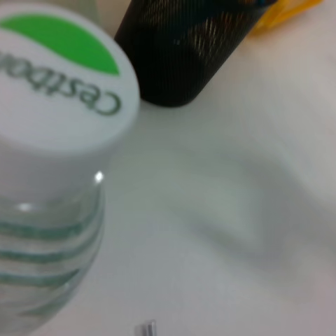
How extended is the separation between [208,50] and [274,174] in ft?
0.371

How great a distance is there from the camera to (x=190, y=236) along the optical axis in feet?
0.908

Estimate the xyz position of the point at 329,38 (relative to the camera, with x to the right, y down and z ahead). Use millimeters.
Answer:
(172, -139, 473)

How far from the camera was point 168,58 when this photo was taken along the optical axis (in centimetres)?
28.7

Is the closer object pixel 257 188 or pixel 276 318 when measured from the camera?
pixel 276 318

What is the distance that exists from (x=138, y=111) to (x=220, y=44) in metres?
0.074

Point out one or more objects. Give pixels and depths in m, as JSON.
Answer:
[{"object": "pen holder", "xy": [181, 49], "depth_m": 0.280}]

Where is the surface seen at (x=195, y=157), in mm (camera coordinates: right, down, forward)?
(20, -8, 311)

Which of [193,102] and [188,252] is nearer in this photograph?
[188,252]

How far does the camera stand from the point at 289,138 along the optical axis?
1.203 feet

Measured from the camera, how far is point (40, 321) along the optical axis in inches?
8.44

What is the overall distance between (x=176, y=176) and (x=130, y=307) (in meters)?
0.095

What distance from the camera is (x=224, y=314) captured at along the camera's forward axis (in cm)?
26.1

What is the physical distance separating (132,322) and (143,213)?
6.7cm

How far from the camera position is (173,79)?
30.1cm

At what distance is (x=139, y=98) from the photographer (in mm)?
318

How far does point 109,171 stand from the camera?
0.897 feet

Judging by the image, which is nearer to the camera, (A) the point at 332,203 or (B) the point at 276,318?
(B) the point at 276,318
